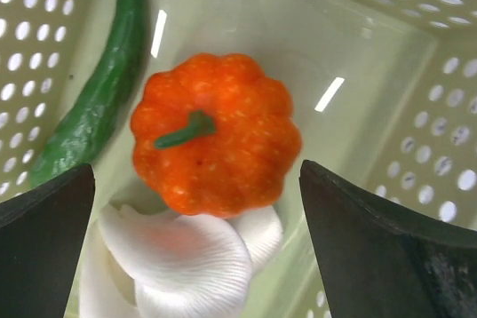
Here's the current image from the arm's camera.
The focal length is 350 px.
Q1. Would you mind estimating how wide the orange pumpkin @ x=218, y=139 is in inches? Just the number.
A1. 3.0

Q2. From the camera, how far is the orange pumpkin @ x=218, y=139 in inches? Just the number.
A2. 5.9

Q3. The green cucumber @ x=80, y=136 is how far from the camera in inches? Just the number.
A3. 7.5

